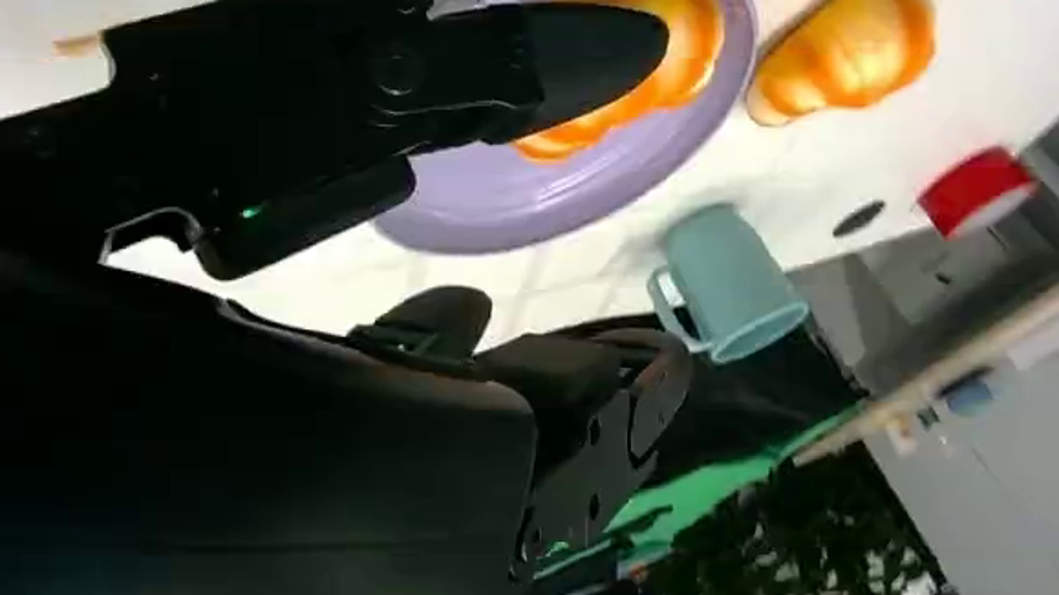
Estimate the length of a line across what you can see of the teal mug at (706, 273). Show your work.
Actual span: about 10.9 cm
Edges: (674, 227), (758, 348)
Apparent span = sqrt((758 - 674)^2 + (348 - 227)^2) = 147 px
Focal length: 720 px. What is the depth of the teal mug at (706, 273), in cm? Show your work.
Depth = focal length * actual span / apparent span = 720 * 10.9 / 147 = 53.4 cm
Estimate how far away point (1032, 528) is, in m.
1.800
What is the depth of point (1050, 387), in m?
1.699
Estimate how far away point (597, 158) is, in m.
0.389
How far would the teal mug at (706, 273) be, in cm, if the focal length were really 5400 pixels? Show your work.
Depth = focal length * actual span / apparent span = 5400 * 10.9 / 147 = 400.4 cm
